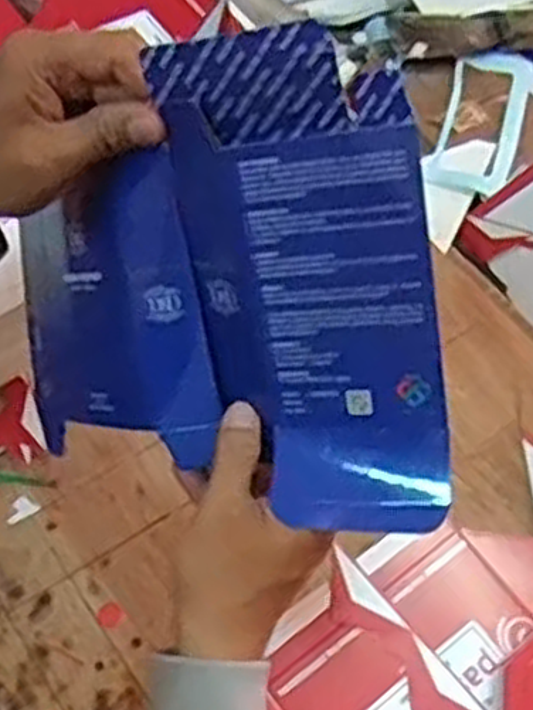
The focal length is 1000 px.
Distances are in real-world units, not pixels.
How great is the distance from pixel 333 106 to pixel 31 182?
0.138 meters

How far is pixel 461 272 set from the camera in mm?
726

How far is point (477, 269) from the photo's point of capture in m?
0.739

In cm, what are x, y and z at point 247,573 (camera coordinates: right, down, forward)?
(-0.9, 10.0, 45.2)

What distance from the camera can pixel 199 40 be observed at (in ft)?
1.389

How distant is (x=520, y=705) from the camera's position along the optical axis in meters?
0.508

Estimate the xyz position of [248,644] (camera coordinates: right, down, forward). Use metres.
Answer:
(-0.008, 0.133, 0.452)

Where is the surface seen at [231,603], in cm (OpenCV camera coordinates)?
(-1.6, 11.4, 45.1)

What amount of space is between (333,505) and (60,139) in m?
0.209

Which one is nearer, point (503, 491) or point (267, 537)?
point (267, 537)

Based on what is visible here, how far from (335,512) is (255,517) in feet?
0.138

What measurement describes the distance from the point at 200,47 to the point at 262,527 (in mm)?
211

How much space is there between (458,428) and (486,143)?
0.883 ft

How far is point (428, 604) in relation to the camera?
53.6cm

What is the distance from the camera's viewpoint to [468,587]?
1.783 ft

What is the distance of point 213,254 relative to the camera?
0.466m

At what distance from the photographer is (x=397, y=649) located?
20.59 inches

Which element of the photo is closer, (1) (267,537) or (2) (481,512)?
(1) (267,537)

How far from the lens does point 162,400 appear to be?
497mm

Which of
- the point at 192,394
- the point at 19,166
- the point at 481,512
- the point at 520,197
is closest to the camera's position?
the point at 19,166

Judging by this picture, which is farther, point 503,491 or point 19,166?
point 503,491

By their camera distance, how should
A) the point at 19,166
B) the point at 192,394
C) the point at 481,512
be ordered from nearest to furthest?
1. the point at 19,166
2. the point at 192,394
3. the point at 481,512

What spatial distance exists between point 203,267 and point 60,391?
0.141 metres
